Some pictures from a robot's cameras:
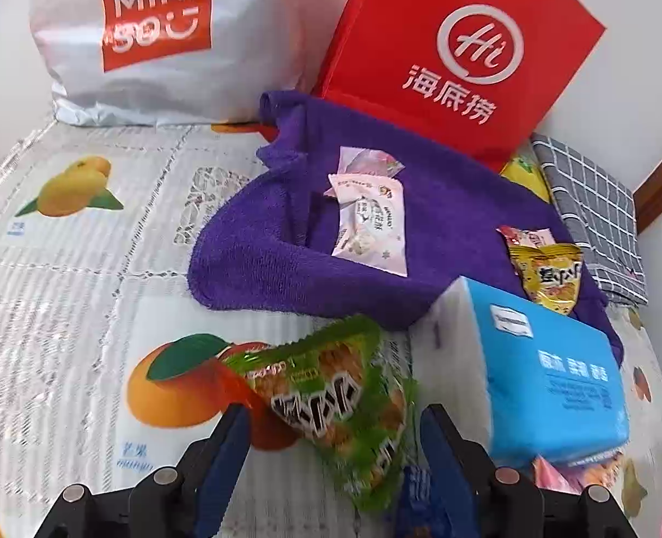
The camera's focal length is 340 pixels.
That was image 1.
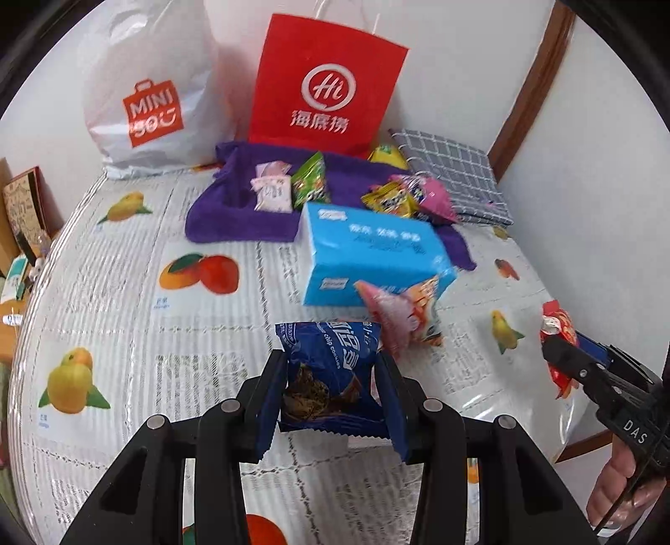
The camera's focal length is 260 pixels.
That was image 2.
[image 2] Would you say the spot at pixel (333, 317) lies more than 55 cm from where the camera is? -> Nope.
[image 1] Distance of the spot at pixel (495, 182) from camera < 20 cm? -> Nope.
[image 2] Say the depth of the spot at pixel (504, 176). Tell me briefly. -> 60.6 cm or so.
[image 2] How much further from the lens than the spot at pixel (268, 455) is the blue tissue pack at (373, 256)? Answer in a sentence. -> I'd say 7.0 cm.
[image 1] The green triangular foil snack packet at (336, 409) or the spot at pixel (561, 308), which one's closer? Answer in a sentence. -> The green triangular foil snack packet at (336, 409) is in front.
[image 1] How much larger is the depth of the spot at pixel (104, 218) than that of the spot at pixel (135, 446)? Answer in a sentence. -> The spot at pixel (104, 218) is farther by 6.6 cm.
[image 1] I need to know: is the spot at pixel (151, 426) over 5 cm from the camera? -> Yep.
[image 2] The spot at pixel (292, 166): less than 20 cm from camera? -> Nope.
